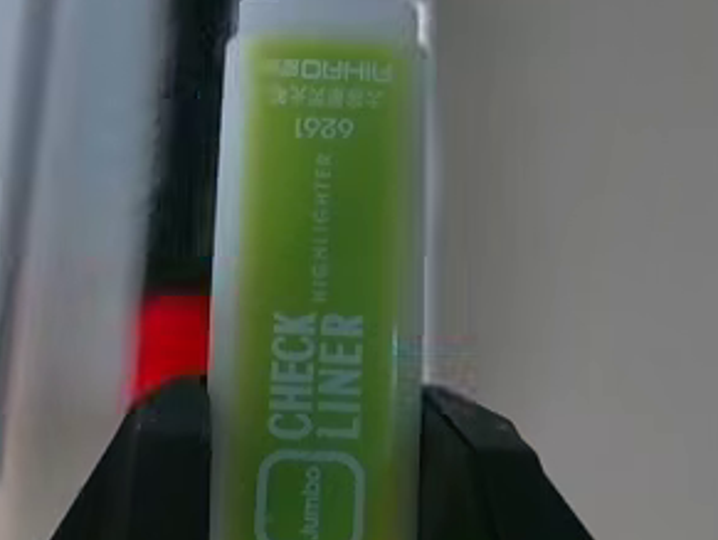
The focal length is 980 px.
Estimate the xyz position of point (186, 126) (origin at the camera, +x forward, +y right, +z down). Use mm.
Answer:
(198, -36, -29)

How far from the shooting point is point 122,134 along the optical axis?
0.709ft

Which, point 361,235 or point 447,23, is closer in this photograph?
point 361,235

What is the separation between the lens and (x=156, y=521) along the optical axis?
8.5cm

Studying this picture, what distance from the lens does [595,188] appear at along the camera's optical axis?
216mm

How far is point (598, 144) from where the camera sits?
0.723 ft

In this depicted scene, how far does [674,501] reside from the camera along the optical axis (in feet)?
0.618

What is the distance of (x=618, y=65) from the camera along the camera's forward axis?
228 mm

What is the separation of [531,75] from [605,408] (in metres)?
0.078

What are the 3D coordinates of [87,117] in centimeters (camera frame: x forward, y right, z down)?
(21.6, -6.1, -3.4)

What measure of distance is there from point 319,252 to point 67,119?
119 mm

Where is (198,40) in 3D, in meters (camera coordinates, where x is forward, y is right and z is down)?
(0.204, -0.034, -0.047)

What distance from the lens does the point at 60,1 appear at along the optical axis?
219 mm

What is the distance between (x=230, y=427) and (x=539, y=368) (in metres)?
0.104

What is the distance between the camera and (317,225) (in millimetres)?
118

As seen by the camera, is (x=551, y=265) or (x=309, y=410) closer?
(x=309, y=410)

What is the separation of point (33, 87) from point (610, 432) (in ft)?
0.465

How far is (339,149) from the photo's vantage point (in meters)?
0.122

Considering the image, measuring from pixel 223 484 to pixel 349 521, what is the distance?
0.015 meters

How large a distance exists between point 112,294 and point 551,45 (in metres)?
0.113
